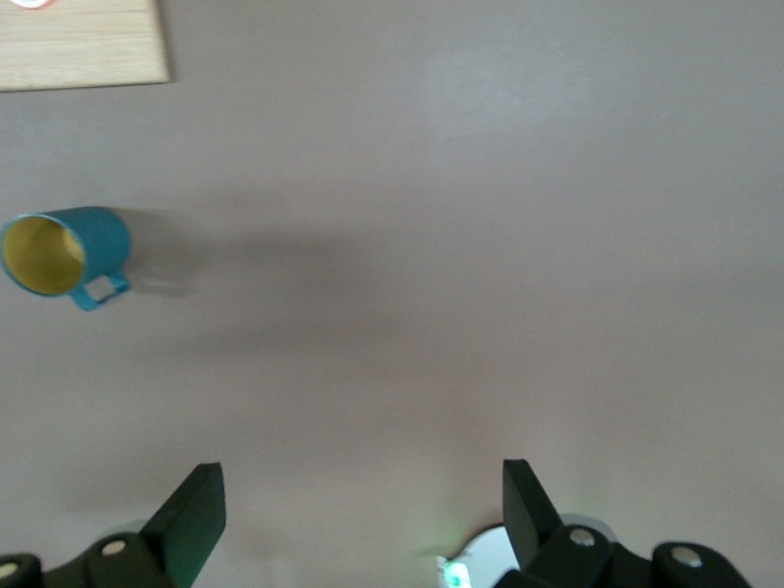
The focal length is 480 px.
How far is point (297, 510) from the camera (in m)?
0.657
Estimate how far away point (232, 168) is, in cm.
52.6
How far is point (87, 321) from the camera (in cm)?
57.3
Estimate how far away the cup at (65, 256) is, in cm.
49.1
